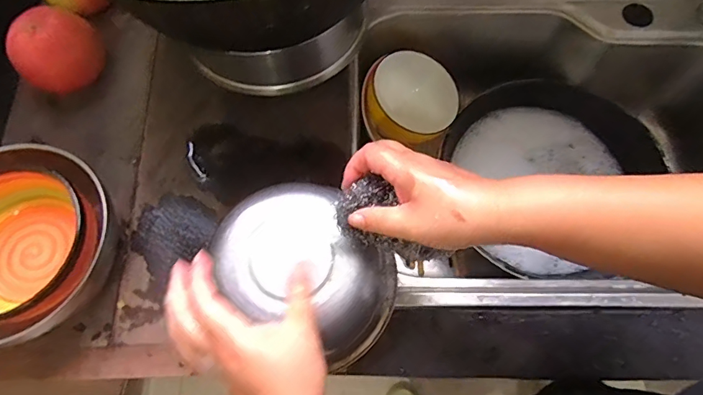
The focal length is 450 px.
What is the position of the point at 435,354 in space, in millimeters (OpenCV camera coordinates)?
(84, 159, 456)

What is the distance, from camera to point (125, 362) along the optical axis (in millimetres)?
417

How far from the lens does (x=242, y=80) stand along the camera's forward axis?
51.2cm

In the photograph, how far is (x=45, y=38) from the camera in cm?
47.3

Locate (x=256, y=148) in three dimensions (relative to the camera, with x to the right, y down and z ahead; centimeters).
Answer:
(-10.5, -5.5, 50.3)

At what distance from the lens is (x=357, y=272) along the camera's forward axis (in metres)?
0.37

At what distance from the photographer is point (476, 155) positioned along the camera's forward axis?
68.6 centimetres

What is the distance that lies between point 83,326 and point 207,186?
17.7 cm

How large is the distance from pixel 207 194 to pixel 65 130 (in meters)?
0.18

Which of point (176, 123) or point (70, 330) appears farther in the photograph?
point (176, 123)

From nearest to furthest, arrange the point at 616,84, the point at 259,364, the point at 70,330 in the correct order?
the point at 259,364, the point at 70,330, the point at 616,84

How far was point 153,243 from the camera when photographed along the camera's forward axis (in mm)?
461

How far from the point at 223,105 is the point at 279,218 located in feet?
0.65

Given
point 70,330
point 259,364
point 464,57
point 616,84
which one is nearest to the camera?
point 259,364

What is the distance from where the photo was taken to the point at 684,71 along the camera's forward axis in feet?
2.09

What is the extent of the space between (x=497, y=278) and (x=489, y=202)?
0.707 ft

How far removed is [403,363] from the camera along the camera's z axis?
0.45 metres

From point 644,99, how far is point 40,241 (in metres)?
0.83

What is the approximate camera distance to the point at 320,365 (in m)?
0.31

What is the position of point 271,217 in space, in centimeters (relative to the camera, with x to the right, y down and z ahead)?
(-6.9, 1.7, 38.5)

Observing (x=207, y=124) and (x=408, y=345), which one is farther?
(x=207, y=124)

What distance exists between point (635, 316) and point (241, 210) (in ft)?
1.34

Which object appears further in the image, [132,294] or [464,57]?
[464,57]
